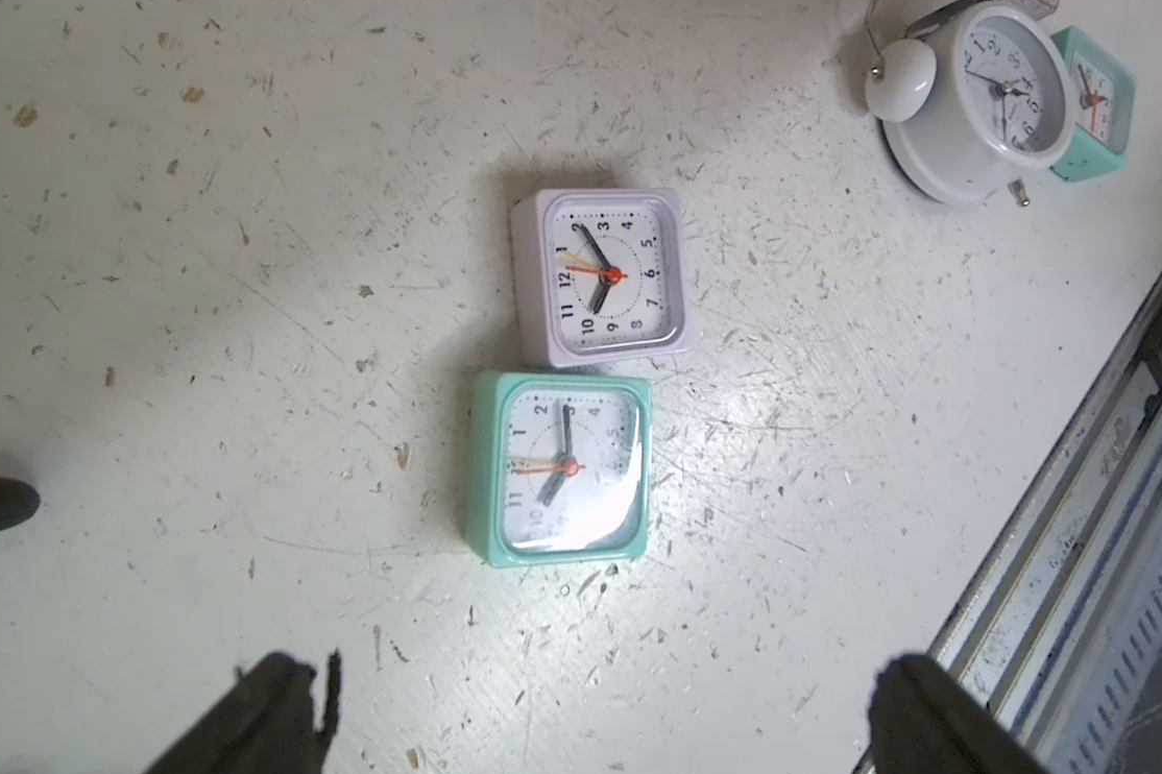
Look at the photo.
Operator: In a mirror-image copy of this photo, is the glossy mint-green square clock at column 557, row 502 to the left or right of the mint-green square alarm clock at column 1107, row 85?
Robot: right
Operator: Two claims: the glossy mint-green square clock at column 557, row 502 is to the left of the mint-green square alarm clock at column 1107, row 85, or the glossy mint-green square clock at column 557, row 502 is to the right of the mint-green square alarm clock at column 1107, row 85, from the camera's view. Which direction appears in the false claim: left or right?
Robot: right
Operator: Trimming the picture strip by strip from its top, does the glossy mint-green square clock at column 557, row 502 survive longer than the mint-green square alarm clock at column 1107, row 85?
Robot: yes
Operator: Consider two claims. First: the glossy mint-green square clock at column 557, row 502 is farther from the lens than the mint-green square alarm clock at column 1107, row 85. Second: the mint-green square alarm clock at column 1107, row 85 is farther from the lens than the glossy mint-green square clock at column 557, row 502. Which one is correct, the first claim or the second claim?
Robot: the second claim
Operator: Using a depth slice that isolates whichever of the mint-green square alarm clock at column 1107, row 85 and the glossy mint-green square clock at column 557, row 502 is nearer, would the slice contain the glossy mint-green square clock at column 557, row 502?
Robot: yes
